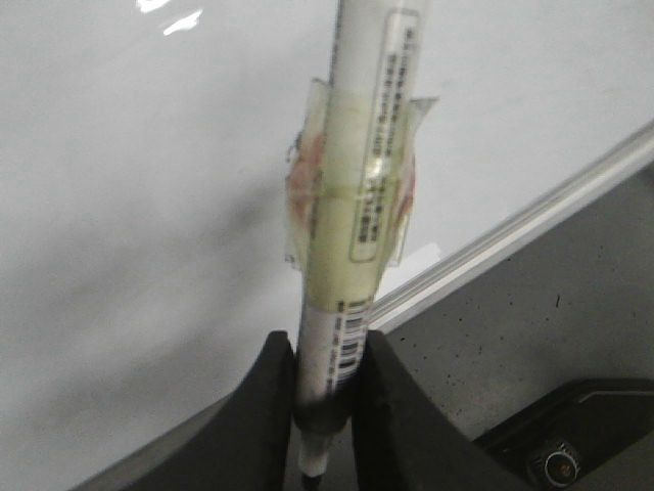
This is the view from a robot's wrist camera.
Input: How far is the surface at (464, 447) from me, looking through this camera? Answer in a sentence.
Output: The surface at (464, 447) sits 7.2 cm from the camera.
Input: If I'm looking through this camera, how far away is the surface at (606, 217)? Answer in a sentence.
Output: The picture puts the surface at (606, 217) at a depth of 107.1 cm.
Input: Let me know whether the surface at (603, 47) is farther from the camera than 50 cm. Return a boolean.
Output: false
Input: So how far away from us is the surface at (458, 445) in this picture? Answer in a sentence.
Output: In camera coordinates, the surface at (458, 445) has a depth of 7.2 cm.
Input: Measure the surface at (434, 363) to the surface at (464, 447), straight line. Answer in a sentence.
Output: Measured in 3D, the distance from the surface at (434, 363) to the surface at (464, 447) is 100.9 cm.
